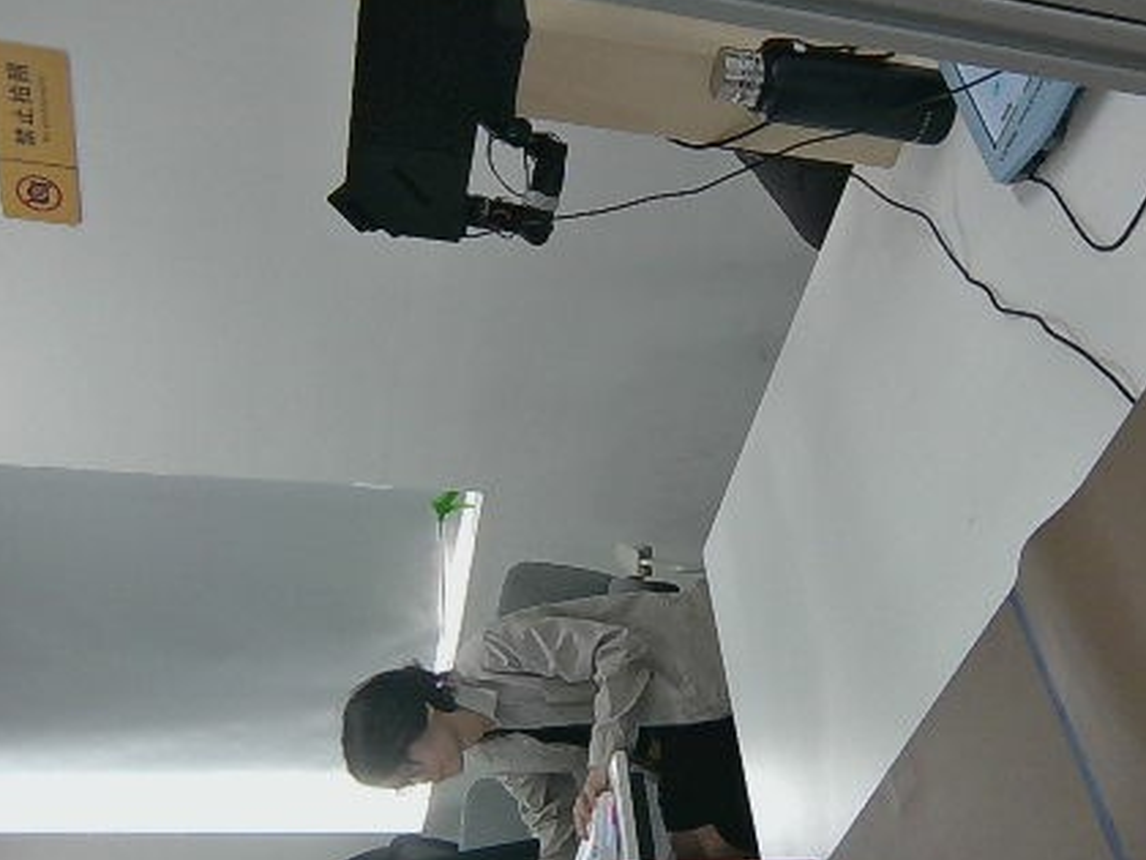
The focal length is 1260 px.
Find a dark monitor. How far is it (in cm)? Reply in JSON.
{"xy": [407, 36], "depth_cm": 113.9}
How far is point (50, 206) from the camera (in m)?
2.652
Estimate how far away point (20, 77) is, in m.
2.458
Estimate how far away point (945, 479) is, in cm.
115.2
